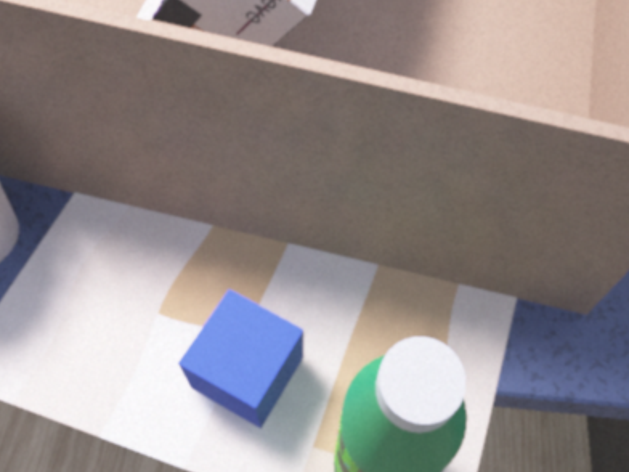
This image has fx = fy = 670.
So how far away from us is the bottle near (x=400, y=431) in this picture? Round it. 24 cm
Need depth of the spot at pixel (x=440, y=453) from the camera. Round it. 26 cm
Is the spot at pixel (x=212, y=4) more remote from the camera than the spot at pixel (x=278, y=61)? yes
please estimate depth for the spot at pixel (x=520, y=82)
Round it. 50 cm
